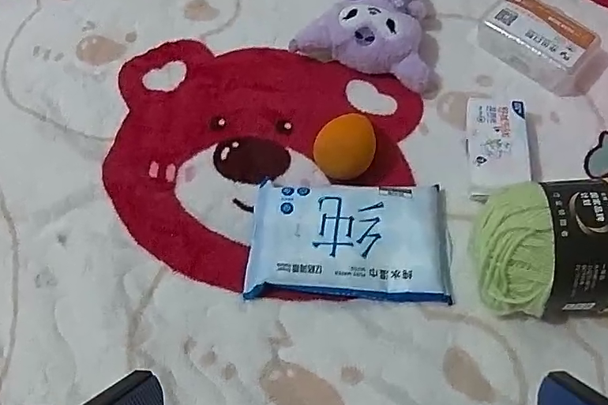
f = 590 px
If you cut the photo vertically between the orange label at (543, 43) and the blue wipes pack at (350, 242), would the blue wipes pack at (350, 242) be on the left-hand piece?
Yes.
If a waterline drawn on the image rose steadily from its bottom edge, which of the orange sponge at (346, 145) or the purple plush toy at (365, 31) would it reach last?
The purple plush toy.
In the camera view, does sliding the orange sponge at (346, 145) away from the orange label at (543, 43) mean moving it left or right?
Left.
If pixels are streamed from the bottom row upward, does the orange label at (543, 43) arrive after the orange sponge at (346, 145)?
Yes.
